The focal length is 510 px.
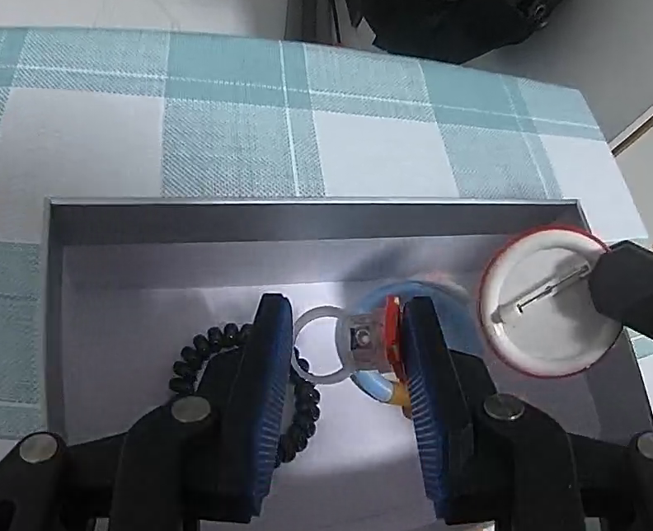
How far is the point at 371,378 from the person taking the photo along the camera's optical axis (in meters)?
0.182

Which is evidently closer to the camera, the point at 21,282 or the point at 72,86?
the point at 21,282

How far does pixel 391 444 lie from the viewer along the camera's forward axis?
180 mm

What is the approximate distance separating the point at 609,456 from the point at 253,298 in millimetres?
136

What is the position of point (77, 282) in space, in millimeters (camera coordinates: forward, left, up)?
(157, 84, -8)

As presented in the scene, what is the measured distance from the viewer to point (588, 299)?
131 mm

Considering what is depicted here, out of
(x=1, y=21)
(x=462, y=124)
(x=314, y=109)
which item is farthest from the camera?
(x=1, y=21)

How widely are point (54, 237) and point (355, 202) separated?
0.084 meters

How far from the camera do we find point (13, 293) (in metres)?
0.157

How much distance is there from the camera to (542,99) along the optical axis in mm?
300

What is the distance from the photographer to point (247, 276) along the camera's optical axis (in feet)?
0.577

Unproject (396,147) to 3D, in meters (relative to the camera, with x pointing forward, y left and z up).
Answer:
(0.243, -0.035, 0.058)

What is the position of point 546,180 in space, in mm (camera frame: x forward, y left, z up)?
(269, -126, 46)

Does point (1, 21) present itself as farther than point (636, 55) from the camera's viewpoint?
Yes

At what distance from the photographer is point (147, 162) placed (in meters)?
0.196

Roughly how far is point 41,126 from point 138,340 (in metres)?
0.100

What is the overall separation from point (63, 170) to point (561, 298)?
18.4 cm

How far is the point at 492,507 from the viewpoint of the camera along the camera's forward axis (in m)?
0.070

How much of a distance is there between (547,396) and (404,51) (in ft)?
1.300

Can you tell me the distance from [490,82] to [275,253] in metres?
0.205

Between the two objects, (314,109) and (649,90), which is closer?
(314,109)

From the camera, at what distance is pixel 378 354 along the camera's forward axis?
128 mm

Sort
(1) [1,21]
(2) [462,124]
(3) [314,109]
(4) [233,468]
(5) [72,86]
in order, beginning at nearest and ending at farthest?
(4) [233,468]
(5) [72,86]
(3) [314,109]
(2) [462,124]
(1) [1,21]
